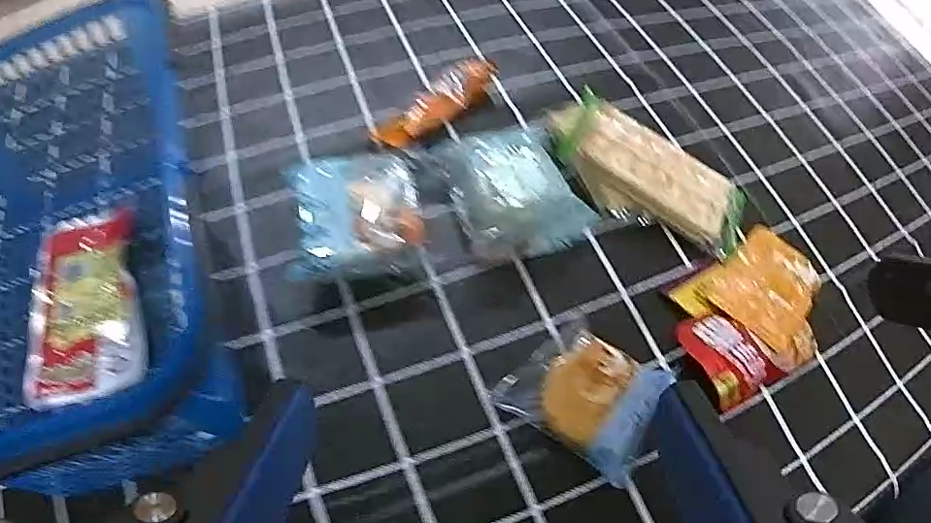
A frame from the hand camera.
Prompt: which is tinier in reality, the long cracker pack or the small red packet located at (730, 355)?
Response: The small red packet.

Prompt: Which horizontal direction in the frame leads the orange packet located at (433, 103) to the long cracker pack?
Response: Right.

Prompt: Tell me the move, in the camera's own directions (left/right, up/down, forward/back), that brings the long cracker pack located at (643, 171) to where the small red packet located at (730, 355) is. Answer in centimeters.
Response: Right 3.6 cm; down 10.2 cm; back 5.4 cm.

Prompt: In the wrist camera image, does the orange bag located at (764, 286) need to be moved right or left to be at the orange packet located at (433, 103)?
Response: Left.

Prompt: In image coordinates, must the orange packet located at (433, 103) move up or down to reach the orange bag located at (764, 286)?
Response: Down.

